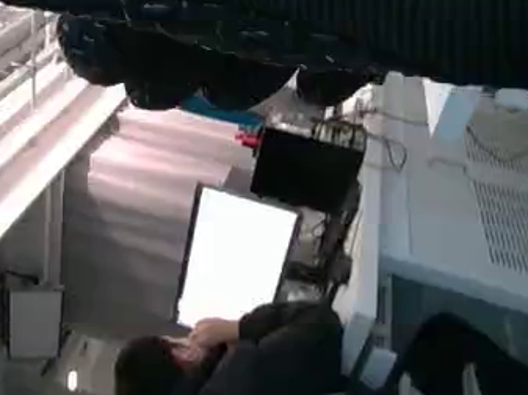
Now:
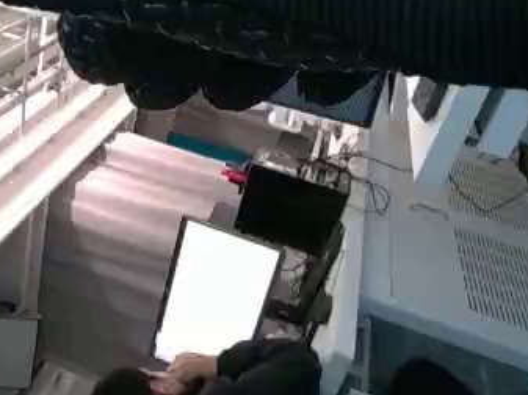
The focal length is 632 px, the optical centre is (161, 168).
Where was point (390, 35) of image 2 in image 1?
on the gripper
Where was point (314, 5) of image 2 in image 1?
on the gripper
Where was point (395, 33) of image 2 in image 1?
on the gripper
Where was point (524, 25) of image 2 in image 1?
on the gripper
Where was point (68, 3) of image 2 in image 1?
on the gripper
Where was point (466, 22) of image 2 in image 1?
on the gripper
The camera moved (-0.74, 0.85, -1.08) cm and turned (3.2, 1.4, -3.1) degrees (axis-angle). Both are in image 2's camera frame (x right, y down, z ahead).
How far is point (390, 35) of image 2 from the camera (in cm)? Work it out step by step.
Match in image 1: it moves with the camera, so can't triangulate
Estimated depth ≈ 6.0 cm
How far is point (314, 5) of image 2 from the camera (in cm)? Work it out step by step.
Match in image 1: it moves with the camera, so can't triangulate
Estimated depth ≈ 6.2 cm
